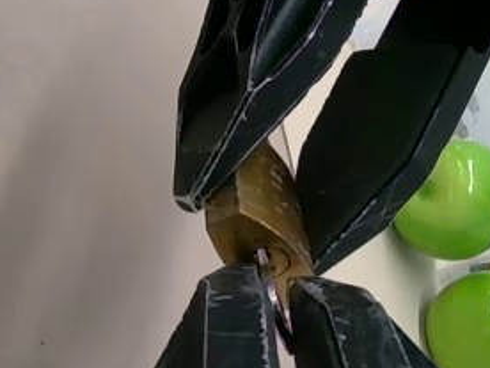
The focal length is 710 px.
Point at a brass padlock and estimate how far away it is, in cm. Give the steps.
Position in the image: (254, 210)
Opposite edges: (226, 183), (312, 263)
Size in pixels = sqrt((312 - 226)^2 + (263 - 183)^2) = 117 px
Physical size ≈ 2.0 cm
Depth = focal length * physical size / size in pixels = 710 * 2.0 / 117 = 12.1 cm
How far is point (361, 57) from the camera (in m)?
0.151
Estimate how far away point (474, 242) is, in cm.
40.0
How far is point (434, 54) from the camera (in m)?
0.138
